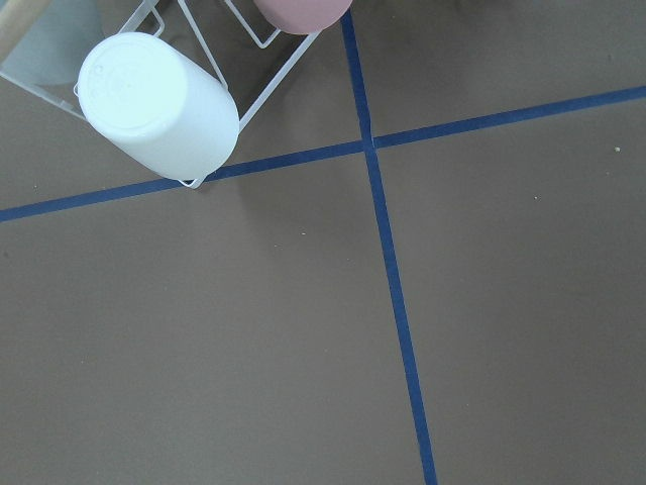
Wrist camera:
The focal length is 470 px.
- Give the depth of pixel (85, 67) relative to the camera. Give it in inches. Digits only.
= 9.2
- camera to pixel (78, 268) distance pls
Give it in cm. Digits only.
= 40.0
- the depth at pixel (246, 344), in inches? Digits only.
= 15.4
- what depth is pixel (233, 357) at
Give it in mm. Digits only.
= 392
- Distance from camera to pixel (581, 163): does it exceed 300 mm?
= Yes.
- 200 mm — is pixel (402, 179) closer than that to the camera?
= No.
